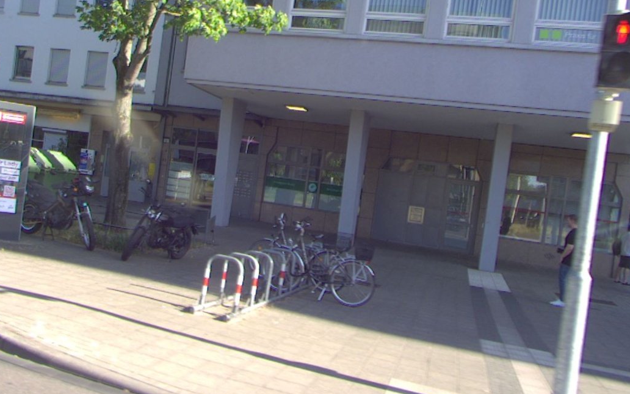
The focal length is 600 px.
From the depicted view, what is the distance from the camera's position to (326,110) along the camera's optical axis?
18915 millimetres

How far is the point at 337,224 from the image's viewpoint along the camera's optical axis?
22.9 metres

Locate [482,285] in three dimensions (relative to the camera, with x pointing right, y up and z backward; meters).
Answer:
(3.90, -2.01, -14.61)

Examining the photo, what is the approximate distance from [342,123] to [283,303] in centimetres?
1390

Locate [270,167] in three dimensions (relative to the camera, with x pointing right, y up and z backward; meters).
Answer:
(-1.92, 1.20, -25.40)

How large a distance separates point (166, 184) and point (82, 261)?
50.8 ft

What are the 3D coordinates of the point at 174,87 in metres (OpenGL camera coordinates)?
(-5.82, 4.36, -24.44)

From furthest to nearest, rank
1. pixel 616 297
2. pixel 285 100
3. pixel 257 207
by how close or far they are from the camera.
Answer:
pixel 257 207
pixel 285 100
pixel 616 297

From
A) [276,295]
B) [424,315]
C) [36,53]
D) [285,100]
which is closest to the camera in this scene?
[276,295]

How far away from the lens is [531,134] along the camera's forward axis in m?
18.8

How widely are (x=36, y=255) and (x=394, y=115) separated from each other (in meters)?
11.7

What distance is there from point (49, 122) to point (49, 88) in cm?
144

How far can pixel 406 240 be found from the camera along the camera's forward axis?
2214 centimetres

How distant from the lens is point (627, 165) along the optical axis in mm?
20723

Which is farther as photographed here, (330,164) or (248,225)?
(330,164)

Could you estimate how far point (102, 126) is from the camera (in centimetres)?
2527

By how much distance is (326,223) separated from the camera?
2296 centimetres

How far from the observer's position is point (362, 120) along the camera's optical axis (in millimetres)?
18017

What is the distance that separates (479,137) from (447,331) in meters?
13.4

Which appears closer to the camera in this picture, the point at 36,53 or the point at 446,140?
the point at 446,140

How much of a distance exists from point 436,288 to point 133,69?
799cm

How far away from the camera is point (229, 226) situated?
19865mm

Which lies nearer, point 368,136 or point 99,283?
point 99,283
